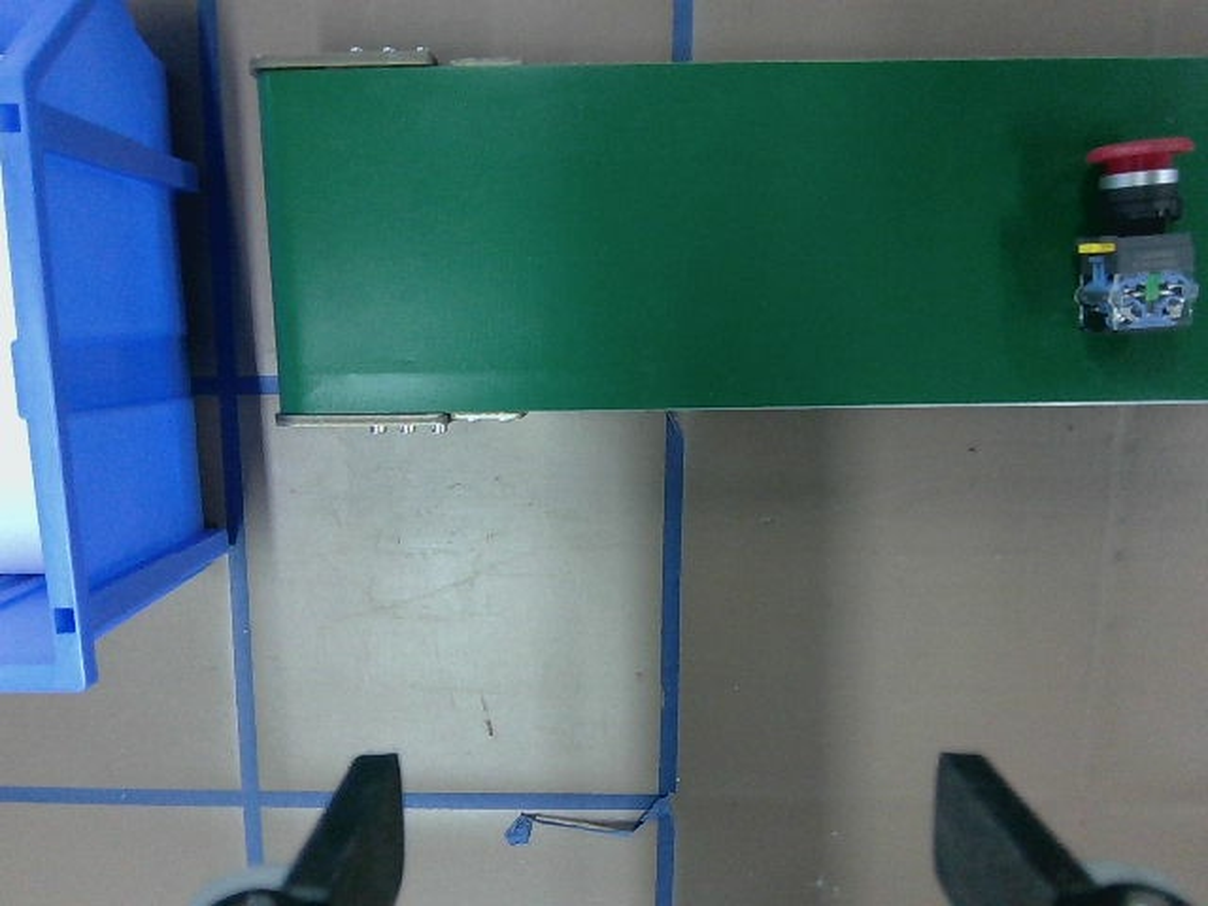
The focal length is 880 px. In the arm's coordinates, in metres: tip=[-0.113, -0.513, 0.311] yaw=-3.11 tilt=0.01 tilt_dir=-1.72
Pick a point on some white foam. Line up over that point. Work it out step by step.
White foam: pixel (19, 508)
Spot straight below the gripper: (635, 501)
Error right in the image ≈ -0.316 m
Error up in the image ≈ 0.009 m
Image right, in the arm's axes = (cos(yaw), sin(yaw)) = (cos(-3.11), sin(-3.11)) = (-1.000, -0.032)
Image up, in the arm's axes = (-sin(yaw), cos(yaw)) = (0.032, -1.000)
Move = error right × image right + error up × image up = -0.316 × (-1.000, -0.032) + 0.009 × (0.032, -1.000) = (0.316, 0.001) m
Goal = tip + move = (-0.113, -0.513) + (0.316, 0.001) = (0.203, -0.512) m
Distance to move = √(0.316² + 0.001²) = 0.316 m
Already lined up (within 0.02 m)? 0.316 ≥ 0.02, so no
